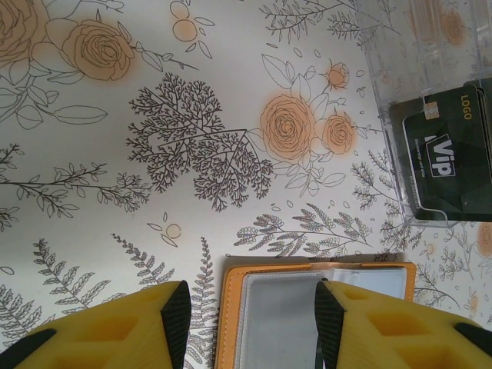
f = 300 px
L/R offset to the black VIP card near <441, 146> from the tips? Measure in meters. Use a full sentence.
Compared with the fingertips, the black VIP card near <441, 146> sits off to the side by 0.131 meters right.
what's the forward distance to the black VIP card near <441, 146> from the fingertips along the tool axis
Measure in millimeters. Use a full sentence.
Along where the gripper points, the separation between its tips and the black VIP card near <441, 146> is 127 millimeters.
